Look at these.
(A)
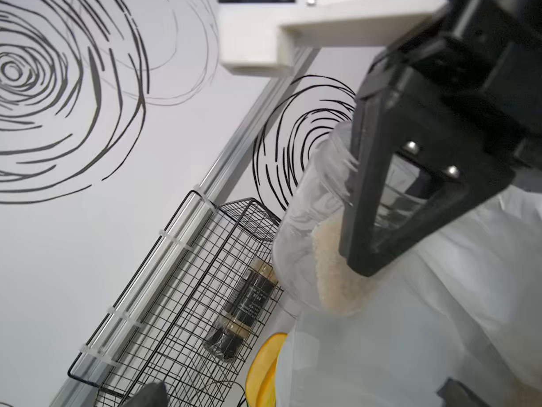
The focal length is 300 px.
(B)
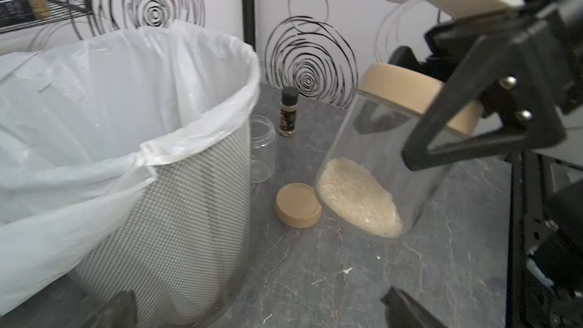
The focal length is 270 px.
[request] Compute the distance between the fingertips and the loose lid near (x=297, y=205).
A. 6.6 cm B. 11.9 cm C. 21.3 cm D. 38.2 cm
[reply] D.
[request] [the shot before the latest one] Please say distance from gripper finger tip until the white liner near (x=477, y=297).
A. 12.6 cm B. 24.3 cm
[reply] B.
